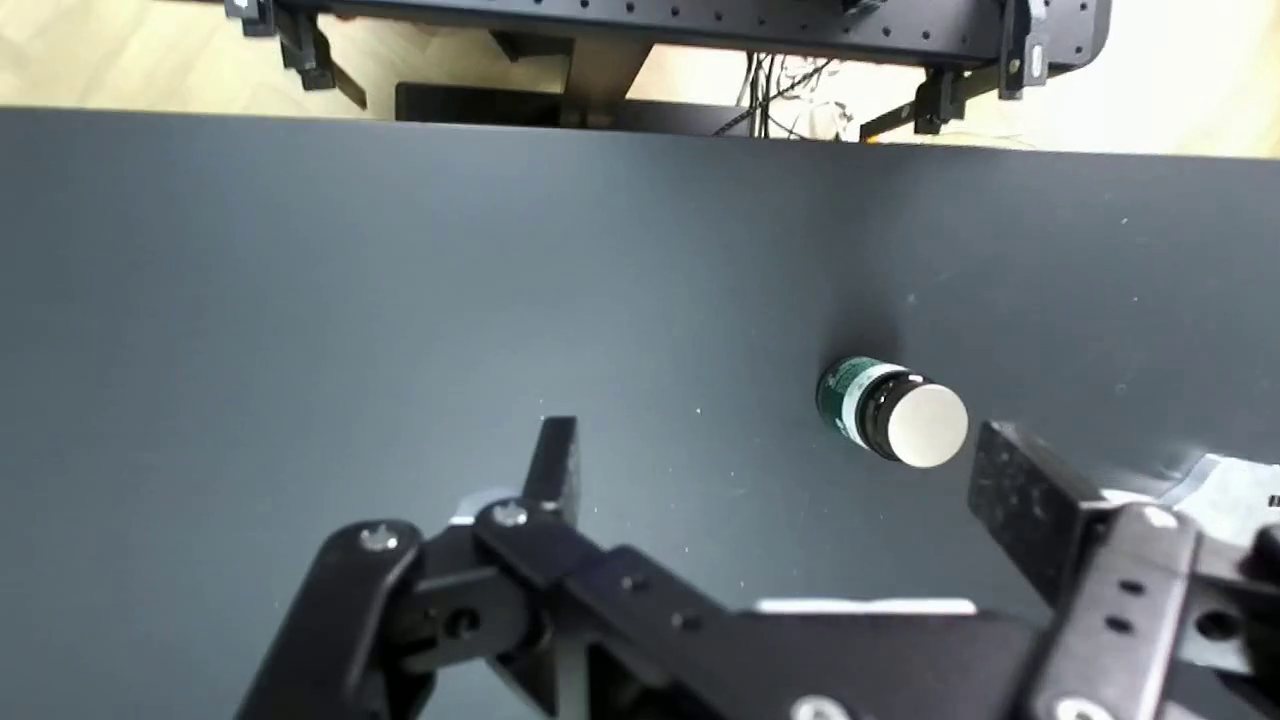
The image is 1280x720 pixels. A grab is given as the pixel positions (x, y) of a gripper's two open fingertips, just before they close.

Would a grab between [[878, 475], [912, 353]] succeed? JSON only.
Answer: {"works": true}

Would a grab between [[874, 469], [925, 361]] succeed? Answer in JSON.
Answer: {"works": true}

